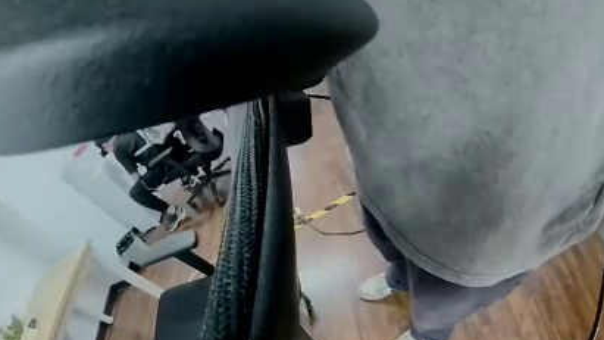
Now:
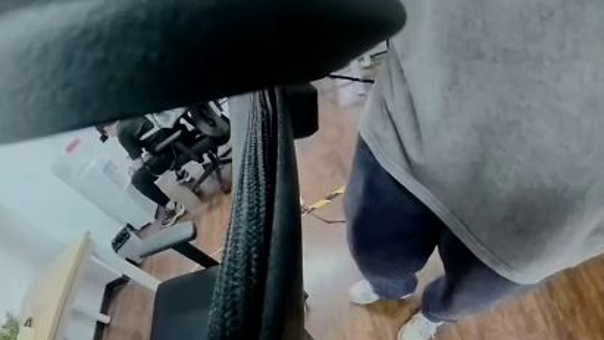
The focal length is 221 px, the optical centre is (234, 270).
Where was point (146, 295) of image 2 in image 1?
[148, 300]
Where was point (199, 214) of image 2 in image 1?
[201, 220]
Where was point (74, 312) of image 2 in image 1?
[76, 312]
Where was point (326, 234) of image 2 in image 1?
[322, 246]
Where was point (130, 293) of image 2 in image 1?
[131, 296]
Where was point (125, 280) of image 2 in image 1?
[128, 284]
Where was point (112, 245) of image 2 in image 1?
[116, 248]
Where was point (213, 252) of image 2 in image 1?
[212, 259]
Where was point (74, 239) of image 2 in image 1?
[77, 244]
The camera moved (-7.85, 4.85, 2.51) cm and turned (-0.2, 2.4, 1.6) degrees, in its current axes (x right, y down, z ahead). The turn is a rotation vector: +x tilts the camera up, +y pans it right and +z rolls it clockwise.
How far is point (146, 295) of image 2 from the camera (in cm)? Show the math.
Match in image 1: (148, 300)
Lens distortion: small
Corrected for the turn = (148, 300) rotated by (0.2, -2.4, -1.6) degrees = (138, 302)
Disparity in x = 138 - 146 = -8 px, too small to triangulate
Depth by eye ≈ 174.7 cm
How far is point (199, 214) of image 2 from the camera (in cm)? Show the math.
Match in image 1: (201, 220)
Lens distortion: small
Corrected for the turn = (201, 220) rotated by (0.2, -2.4, -1.6) degrees = (190, 220)
Disparity in x = 190 - 199 = -9 px, too small to triangulate
Depth by eye ≈ 183.6 cm
